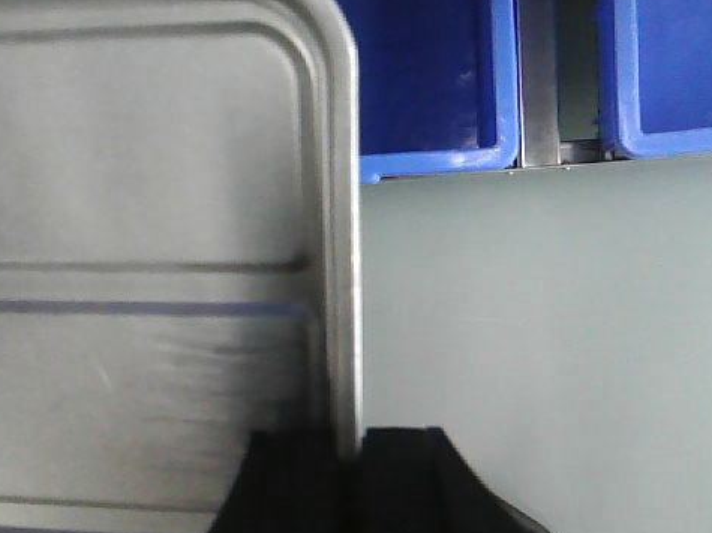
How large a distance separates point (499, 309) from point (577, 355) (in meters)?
0.111

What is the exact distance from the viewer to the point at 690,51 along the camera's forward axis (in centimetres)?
79.0

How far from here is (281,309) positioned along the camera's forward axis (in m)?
0.127

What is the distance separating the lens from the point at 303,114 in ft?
0.400

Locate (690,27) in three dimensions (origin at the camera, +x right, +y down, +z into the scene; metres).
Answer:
(0.340, -0.243, 0.774)

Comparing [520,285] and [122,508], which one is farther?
[520,285]

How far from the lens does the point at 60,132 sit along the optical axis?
0.121 meters

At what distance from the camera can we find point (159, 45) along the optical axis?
11.8cm

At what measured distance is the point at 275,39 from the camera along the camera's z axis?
0.118 metres

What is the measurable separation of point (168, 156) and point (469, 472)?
68mm

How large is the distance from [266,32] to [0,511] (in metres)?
0.102

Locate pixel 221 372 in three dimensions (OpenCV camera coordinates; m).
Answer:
(-0.023, 0.018, 0.128)

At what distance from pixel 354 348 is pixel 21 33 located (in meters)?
0.075

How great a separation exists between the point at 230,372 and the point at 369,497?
0.133 ft

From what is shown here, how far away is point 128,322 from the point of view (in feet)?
0.423

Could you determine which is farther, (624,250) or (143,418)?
(624,250)

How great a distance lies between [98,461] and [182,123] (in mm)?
64

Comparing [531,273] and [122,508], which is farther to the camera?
[531,273]

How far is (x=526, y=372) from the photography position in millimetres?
928

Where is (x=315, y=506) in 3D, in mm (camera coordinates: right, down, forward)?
(-5, 31, 95)

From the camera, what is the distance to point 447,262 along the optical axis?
92.8 cm
